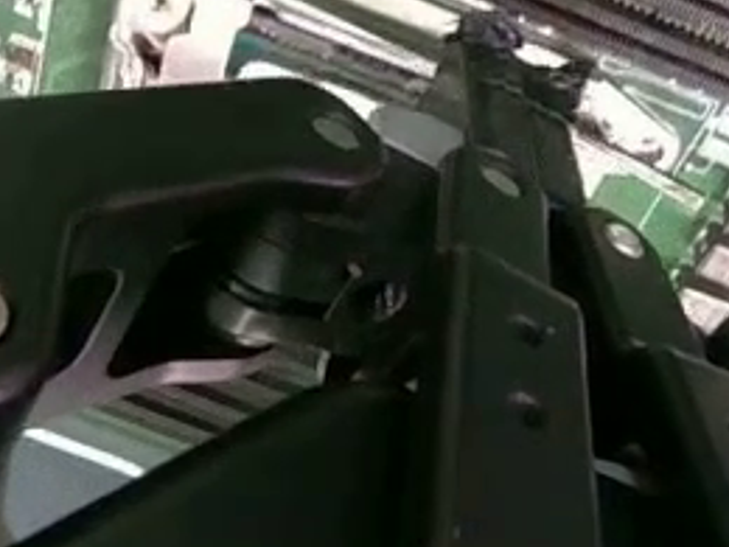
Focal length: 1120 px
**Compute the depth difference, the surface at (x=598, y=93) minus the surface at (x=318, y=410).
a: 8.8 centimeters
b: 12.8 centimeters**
a

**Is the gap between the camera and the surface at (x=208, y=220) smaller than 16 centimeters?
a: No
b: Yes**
b

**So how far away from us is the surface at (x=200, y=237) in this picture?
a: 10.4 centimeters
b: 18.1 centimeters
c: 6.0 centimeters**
a

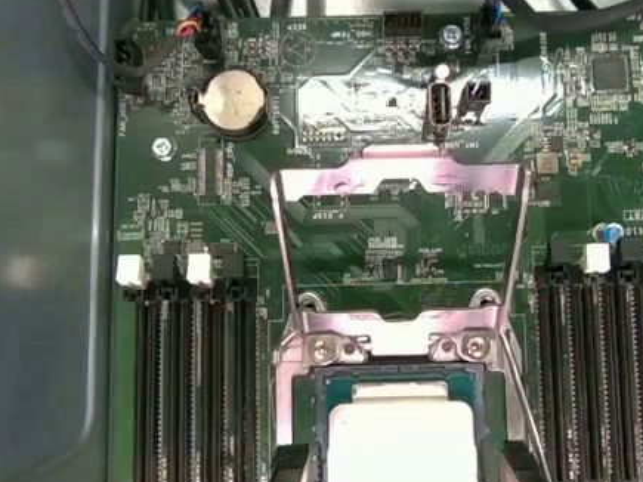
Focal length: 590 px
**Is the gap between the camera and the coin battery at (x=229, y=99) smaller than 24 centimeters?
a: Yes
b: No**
a

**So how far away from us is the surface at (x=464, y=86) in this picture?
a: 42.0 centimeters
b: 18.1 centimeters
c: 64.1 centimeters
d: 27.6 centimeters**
b

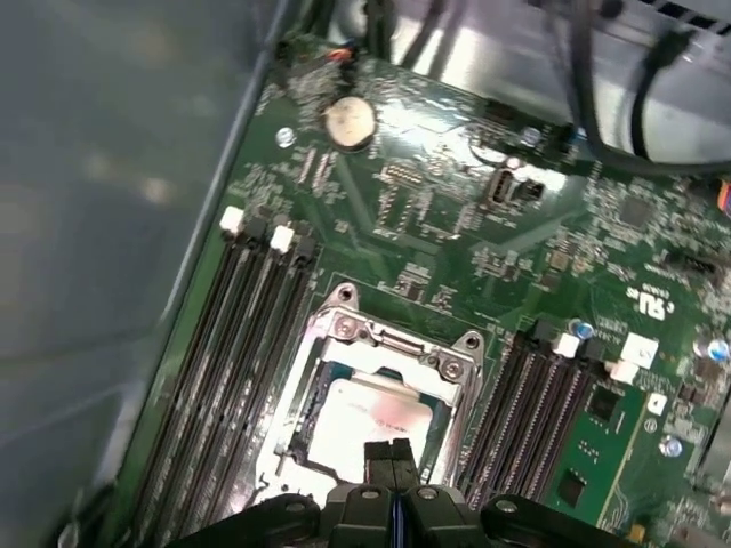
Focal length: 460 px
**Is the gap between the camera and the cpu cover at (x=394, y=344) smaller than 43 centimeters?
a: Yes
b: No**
a

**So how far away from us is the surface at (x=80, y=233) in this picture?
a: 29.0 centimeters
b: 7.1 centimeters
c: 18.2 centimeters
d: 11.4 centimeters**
d

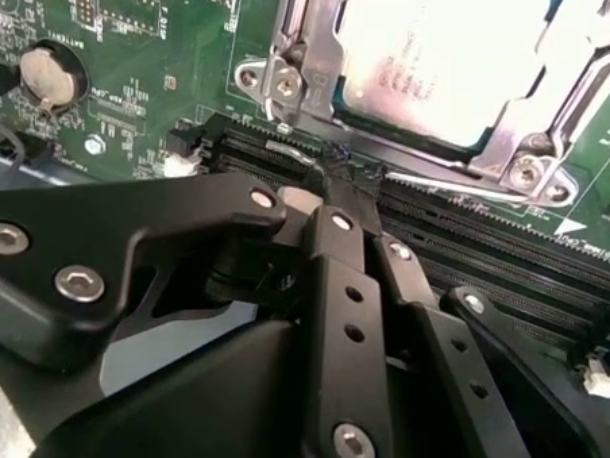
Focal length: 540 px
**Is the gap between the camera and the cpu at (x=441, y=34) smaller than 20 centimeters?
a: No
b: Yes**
b

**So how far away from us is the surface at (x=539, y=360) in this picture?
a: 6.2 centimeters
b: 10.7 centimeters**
b

